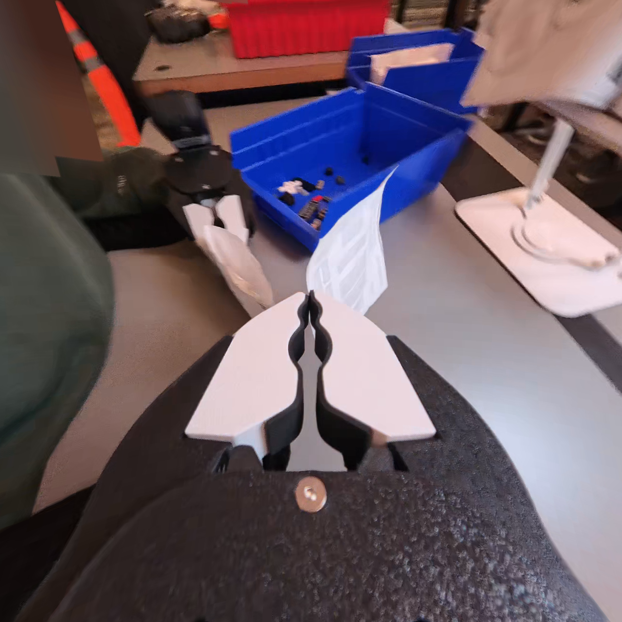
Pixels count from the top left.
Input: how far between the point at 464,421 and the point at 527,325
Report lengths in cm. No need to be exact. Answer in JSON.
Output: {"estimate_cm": 33}
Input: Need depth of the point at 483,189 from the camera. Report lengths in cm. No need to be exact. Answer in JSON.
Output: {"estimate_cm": 46}
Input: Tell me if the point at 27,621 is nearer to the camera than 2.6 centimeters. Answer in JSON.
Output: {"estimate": false}
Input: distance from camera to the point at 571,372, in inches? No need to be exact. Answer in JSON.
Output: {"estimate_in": 11}
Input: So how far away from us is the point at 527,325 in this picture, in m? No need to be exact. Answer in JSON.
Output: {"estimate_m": 0.31}
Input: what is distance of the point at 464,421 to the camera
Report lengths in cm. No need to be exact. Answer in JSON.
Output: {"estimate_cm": 7}
